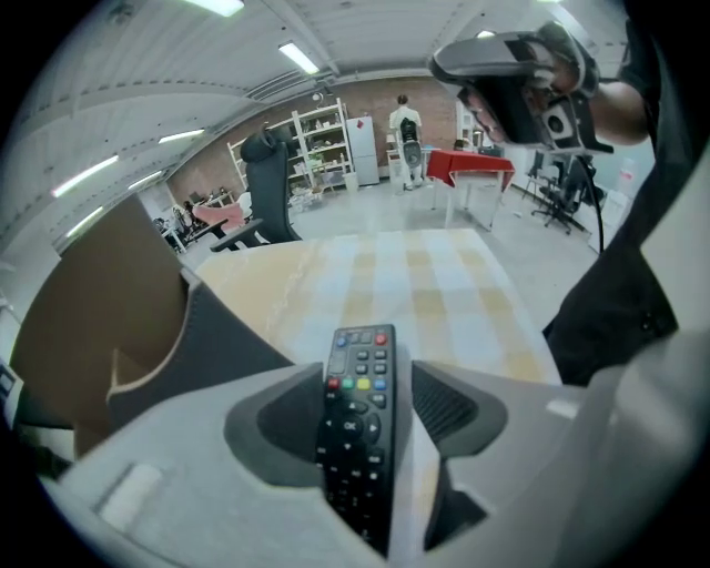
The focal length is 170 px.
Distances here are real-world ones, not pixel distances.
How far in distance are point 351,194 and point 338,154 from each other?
1157 millimetres

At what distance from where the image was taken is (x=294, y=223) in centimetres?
257.2

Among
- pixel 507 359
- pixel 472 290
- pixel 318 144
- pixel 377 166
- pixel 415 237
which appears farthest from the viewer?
pixel 377 166

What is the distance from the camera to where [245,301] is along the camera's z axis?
8.25 inches

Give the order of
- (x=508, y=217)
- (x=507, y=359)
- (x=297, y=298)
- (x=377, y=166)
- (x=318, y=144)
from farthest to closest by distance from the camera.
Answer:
(x=377, y=166) → (x=318, y=144) → (x=508, y=217) → (x=297, y=298) → (x=507, y=359)

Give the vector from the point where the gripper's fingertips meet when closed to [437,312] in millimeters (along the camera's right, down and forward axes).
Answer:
(64, -22, 45)

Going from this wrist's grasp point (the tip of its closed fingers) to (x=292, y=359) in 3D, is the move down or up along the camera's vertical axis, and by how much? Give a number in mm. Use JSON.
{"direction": "down", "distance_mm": 21}

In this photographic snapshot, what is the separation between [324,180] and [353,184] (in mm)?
842

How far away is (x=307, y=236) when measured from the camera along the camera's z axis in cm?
214.4

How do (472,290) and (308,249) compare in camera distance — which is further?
(308,249)

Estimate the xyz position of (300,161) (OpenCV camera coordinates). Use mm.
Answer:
(-1520, -2833, 3344)

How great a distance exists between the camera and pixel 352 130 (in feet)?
9.322

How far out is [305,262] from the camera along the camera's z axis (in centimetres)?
25.1

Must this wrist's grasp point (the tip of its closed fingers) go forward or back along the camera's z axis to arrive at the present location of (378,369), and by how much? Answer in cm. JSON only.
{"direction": "back", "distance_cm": 1.9}

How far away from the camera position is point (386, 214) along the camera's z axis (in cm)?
231.4

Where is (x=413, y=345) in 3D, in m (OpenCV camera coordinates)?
(0.042, 0.056, 0.136)

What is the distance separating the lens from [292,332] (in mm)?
164

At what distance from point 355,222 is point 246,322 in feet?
7.382

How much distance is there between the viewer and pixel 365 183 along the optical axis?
3648 mm

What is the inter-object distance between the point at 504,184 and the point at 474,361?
2.191 m

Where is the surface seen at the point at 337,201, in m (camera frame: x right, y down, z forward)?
(-0.513, -1.548, 3.069)

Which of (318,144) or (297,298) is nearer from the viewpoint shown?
(297,298)

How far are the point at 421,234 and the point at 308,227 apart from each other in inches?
93.51

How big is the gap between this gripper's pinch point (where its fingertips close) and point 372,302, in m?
0.073

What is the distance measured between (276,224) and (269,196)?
0.545 ft

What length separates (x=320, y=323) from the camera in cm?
16.8

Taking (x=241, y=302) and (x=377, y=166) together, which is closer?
(x=241, y=302)
